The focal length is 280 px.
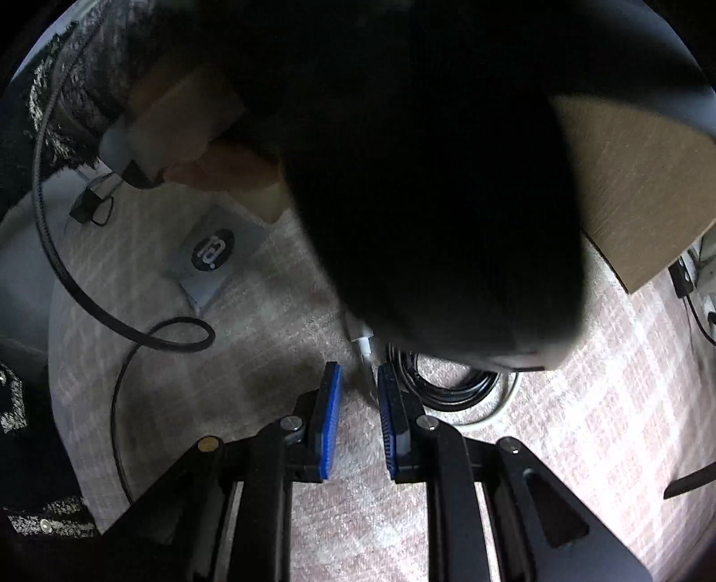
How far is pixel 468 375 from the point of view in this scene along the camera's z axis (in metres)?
0.146

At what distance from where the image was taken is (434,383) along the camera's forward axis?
149 millimetres

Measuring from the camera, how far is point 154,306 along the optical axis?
20.3cm

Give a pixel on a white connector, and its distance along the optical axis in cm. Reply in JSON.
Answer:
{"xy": [365, 343], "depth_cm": 16.1}

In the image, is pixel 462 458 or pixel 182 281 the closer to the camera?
pixel 462 458

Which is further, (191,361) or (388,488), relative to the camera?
(191,361)

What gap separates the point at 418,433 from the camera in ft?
0.257

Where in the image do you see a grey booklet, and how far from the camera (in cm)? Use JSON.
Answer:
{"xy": [215, 255], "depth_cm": 20.5}

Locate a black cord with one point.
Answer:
[134, 331]

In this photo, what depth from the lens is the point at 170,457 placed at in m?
0.154

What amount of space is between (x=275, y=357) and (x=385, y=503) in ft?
0.378

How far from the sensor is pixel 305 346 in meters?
0.168

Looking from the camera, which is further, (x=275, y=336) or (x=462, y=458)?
(x=275, y=336)

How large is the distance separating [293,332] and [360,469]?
3.74 inches

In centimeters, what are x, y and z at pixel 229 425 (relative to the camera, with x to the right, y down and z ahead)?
(-8.8, 8.6, 15.8)

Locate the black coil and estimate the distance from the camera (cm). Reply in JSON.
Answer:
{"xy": [448, 385], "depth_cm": 14.7}

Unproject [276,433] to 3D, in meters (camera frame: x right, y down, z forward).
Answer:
(-0.025, 0.040, 0.072)

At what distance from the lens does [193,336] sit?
185 mm

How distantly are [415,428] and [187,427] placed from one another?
177 mm

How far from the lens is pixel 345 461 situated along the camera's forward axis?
14.1 cm

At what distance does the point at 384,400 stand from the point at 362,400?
56 millimetres
